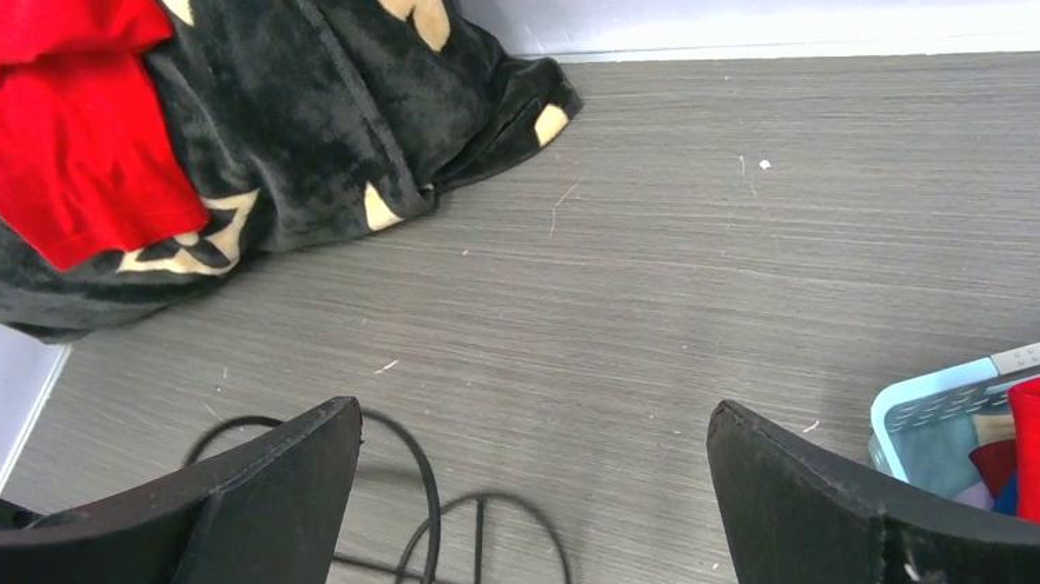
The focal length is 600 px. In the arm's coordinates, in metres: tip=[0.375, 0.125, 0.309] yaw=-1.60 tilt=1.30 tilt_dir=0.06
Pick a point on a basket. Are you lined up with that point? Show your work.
Basket: at (924, 441)
Spot straight below the gripper: (673, 530)
Gap right in the picture ≈ 0.158 m
Gap up in the picture ≈ 0.044 m
Picture right, in the arm's axes = (cos(yaw), sin(yaw)) = (cos(-1.60), sin(-1.60)) = (-0.029, -1.000)
Picture up, in the arm's axes = (-sin(yaw), cos(yaw)) = (1.000, -0.029)
Move = gap right × picture right + gap up × picture up = 0.158 × (-0.029, -1.000) + 0.044 × (1.000, -0.029) = (0.039, -0.159) m
Goal = tip + move = (0.375, 0.125) + (0.039, -0.159) = (0.414, -0.034) m
Length of the move = √(0.039² + (-0.159)²) = 0.164 m
Lined up (within 0.02 m)? 0.164 ≥ 0.02, so no
